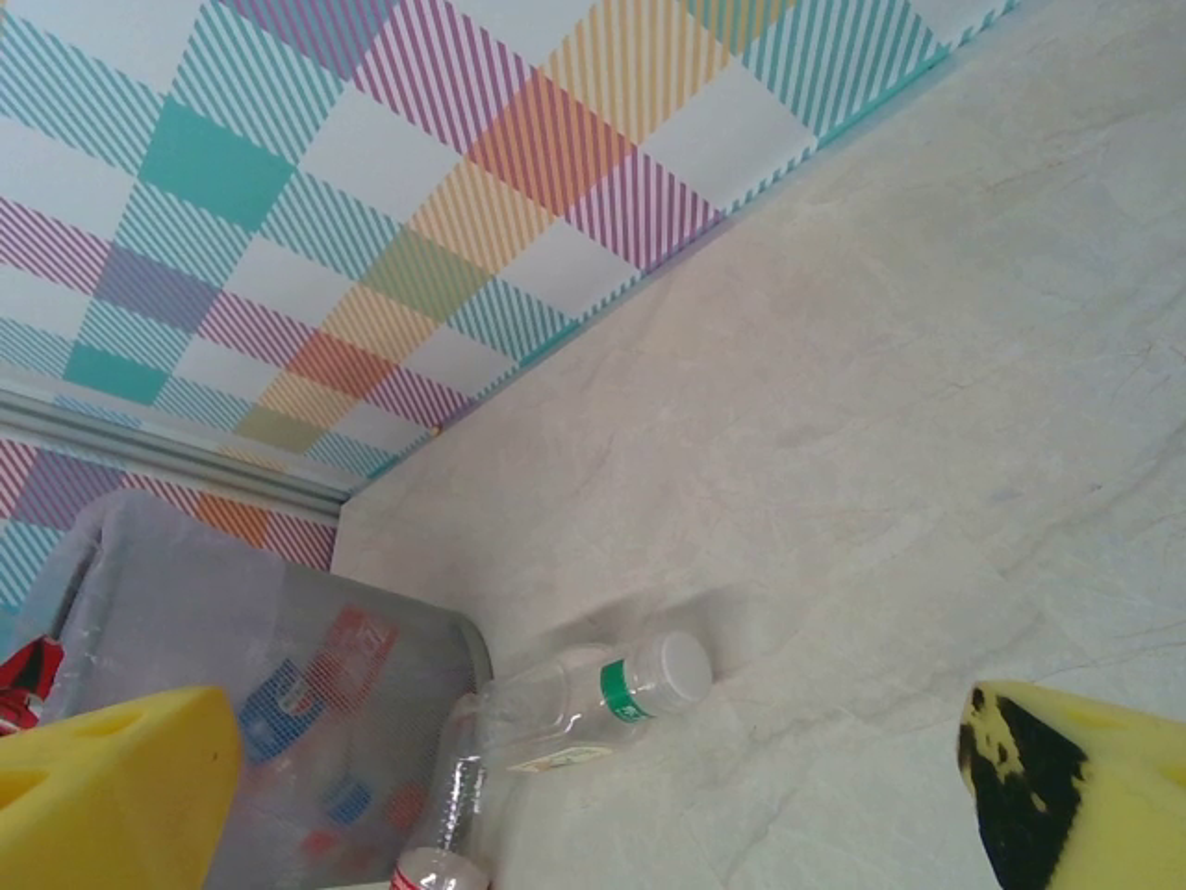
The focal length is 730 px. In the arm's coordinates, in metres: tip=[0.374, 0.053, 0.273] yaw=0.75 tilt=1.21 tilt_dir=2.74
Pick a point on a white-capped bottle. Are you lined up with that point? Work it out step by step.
White-capped bottle: pixel (586, 703)
Spot straight below the gripper: (1182, 832)
Gap right in the image ≈ -0.245 m
Gap up in the image ≈ 0.078 m
Image right, in the arm's axes = (cos(yaw), sin(yaw)) = (cos(0.75), sin(0.75)) = (0.732, 0.682)
Image up, in the arm's axes = (-sin(yaw), cos(yaw)) = (-0.682, 0.732)
Move = gap right × image right + gap up × image up = -0.245 × (0.732, 0.682) + 0.078 × (-0.682, 0.732) = (-0.233, -0.110) m
Target = tip + move = (0.374, 0.053) + (-0.233, -0.110) = (0.141, -0.057) m
Length of the move = √((-0.233)² + (-0.110)²) = 0.258 m
Lined up (within 0.02 m)? 0.258 ≥ 0.02, so no
